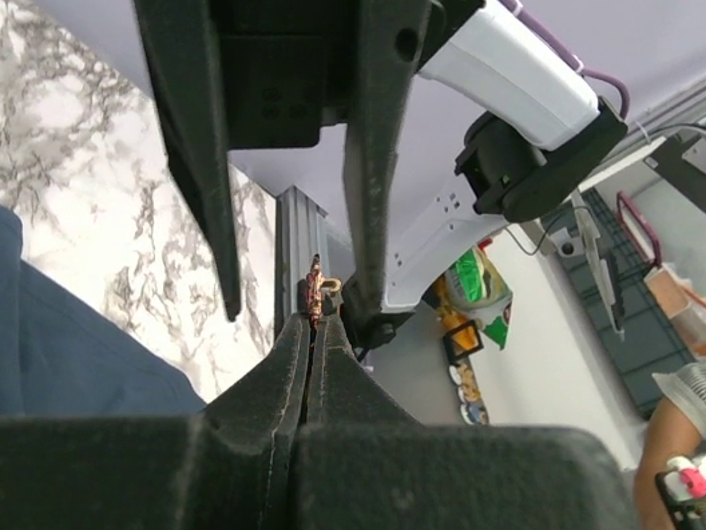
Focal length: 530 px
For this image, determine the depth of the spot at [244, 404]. Somewhere near 3 inches.
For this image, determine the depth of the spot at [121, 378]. Somewhere near 17 inches.
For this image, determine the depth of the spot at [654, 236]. Somewhere near 104 inches.
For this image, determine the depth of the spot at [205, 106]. Somewhere near 6 inches.
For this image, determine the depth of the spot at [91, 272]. Somewhere near 19 inches.
